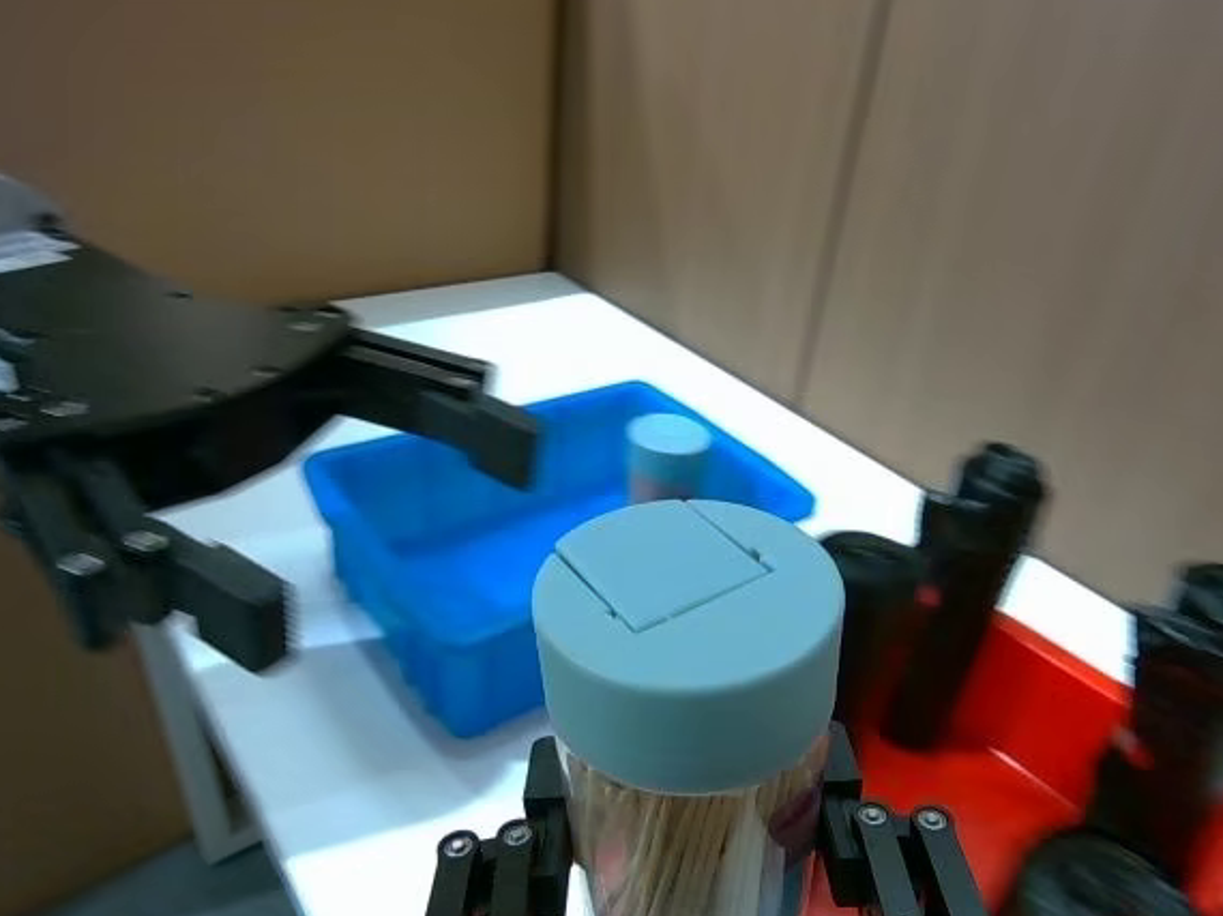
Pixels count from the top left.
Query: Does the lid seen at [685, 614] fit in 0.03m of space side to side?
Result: No.
